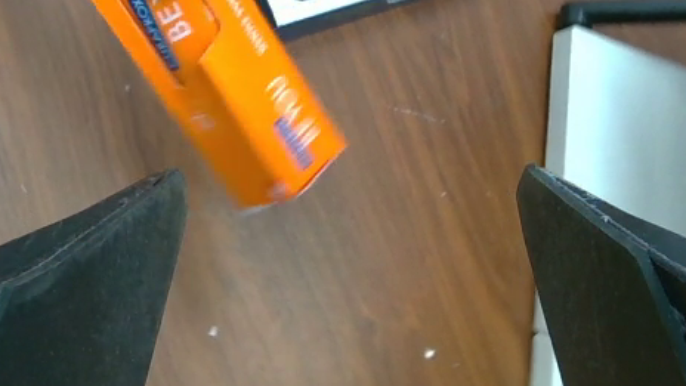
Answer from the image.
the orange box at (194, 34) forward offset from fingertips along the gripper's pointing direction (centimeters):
7.3
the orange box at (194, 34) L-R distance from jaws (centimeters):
left by 5.7
